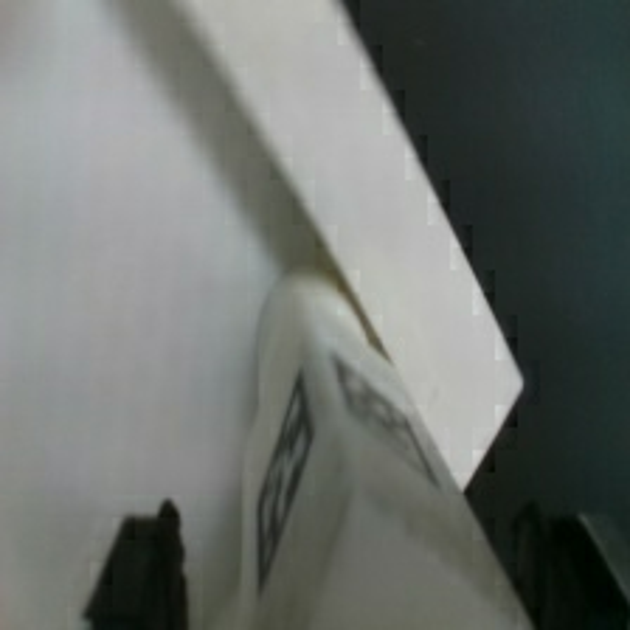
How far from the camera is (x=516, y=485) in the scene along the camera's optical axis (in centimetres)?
17.3

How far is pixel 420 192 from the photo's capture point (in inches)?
4.80

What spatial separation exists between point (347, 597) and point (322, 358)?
34 millimetres

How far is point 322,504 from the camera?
0.06 metres

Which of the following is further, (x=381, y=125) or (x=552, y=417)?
(x=552, y=417)

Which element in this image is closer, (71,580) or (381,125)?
(381,125)

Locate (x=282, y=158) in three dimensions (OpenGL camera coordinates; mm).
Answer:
(-10, 22, -115)

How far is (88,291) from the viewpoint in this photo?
5.38 inches

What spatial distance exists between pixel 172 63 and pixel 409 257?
76 millimetres

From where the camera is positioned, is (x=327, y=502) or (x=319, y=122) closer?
(x=327, y=502)

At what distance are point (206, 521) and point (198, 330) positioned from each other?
3.8 cm

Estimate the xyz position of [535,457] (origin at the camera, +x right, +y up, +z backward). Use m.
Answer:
(0.084, -0.032, -0.173)

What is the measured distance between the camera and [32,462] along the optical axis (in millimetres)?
141

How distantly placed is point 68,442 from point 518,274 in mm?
156

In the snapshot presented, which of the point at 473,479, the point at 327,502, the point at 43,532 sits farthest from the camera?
the point at 473,479

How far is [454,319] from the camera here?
129 mm

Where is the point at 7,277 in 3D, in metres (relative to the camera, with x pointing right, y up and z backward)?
(-0.093, 0.006, -0.133)

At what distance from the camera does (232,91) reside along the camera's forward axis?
0.443ft

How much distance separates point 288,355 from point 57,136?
0.09 meters

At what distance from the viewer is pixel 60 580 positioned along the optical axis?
148mm

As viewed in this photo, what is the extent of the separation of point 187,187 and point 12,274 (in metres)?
0.05

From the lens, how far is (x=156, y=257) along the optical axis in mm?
138

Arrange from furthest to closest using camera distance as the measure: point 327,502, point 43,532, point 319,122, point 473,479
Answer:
point 473,479 > point 43,532 > point 319,122 > point 327,502
